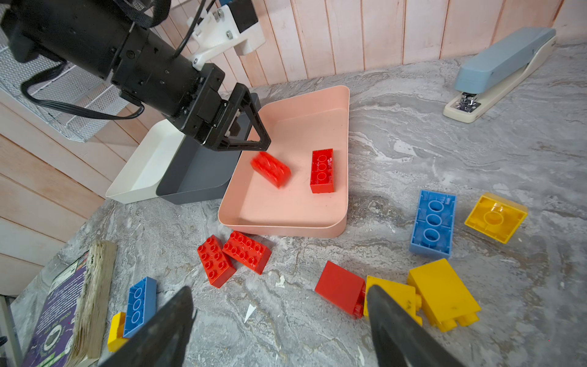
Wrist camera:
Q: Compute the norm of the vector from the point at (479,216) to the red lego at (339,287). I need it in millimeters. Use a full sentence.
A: The point at (479,216) and the red lego at (339,287) sit about 153 millimeters from each other.
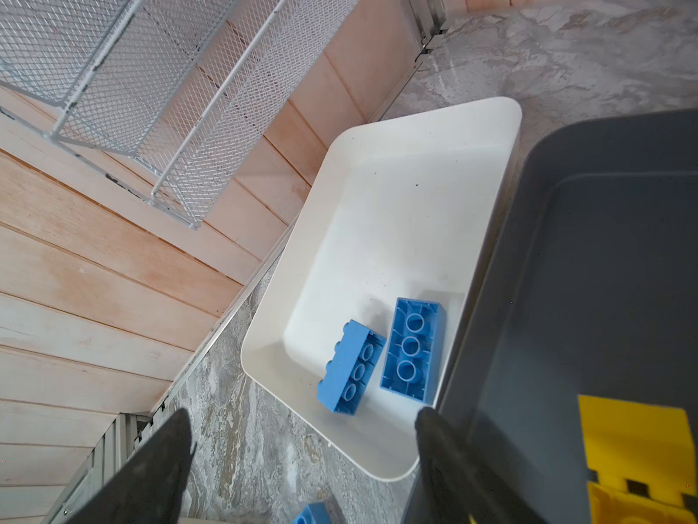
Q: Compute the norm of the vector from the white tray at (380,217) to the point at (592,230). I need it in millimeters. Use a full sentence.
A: The white tray at (380,217) and the point at (592,230) sit about 158 millimeters from each other.
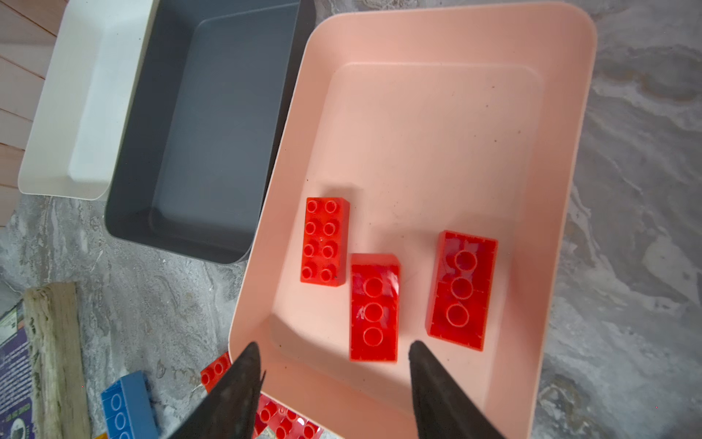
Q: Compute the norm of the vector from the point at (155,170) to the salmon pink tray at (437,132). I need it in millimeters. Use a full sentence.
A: The point at (155,170) and the salmon pink tray at (437,132) sit about 304 millimeters from each other.
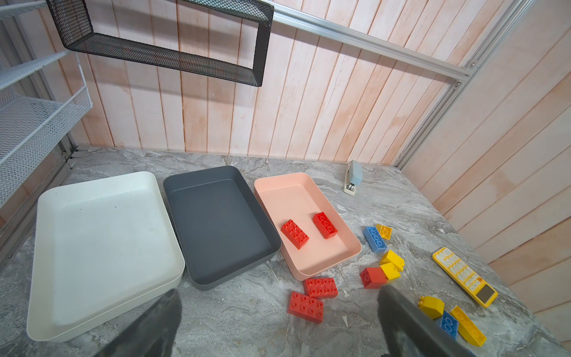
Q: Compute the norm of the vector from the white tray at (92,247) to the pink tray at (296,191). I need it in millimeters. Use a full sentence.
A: The white tray at (92,247) and the pink tray at (296,191) sit about 470 millimeters from each other.
